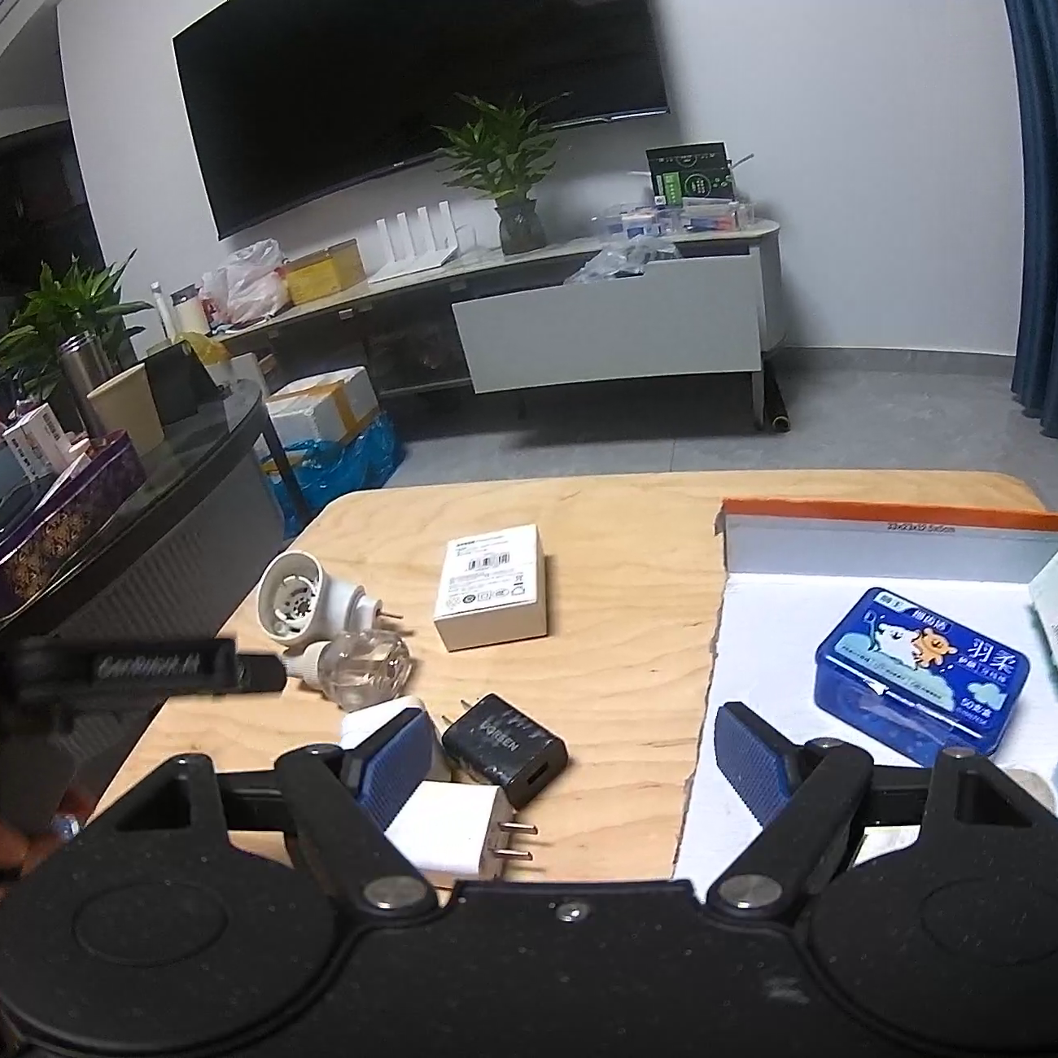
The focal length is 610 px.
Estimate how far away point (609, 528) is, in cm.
39.4
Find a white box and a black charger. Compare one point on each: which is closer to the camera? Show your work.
White box: at (492, 587), depth ≈ 32.1 cm
Black charger: at (504, 749), depth ≈ 24.3 cm
Depths: 24.3 < 32.1
Closer: black charger
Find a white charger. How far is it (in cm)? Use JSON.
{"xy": [456, 831], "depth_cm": 21.0}
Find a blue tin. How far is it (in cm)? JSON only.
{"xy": [924, 672], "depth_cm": 21.3}
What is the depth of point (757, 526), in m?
0.308
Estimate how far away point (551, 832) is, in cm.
23.0
